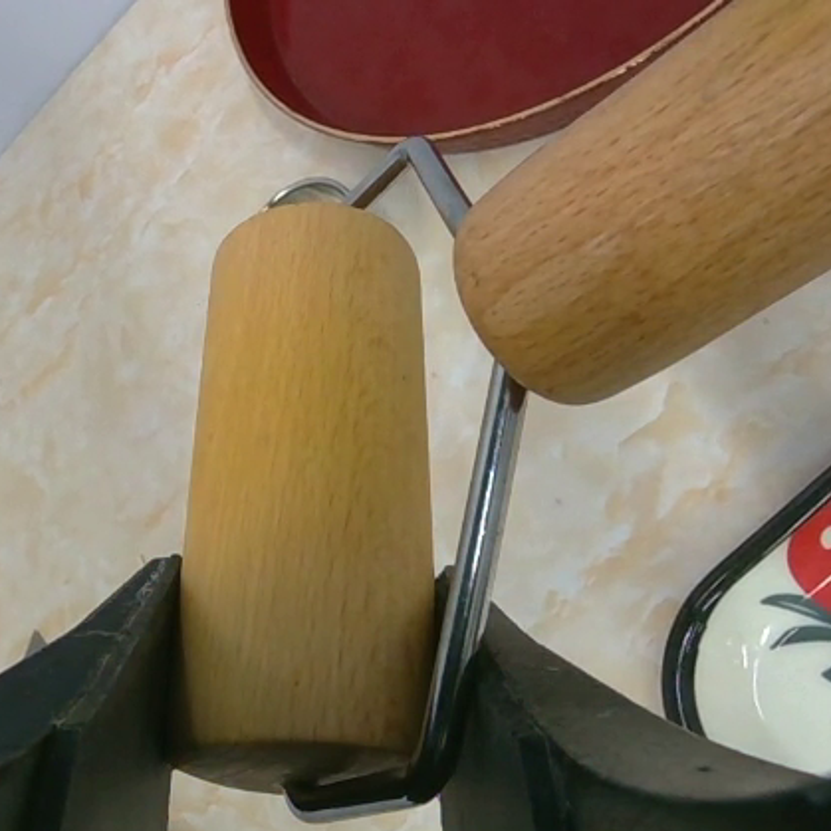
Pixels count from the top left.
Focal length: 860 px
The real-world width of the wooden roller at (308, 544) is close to 3.6 cm.
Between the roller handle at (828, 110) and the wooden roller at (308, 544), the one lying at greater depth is the wooden roller.
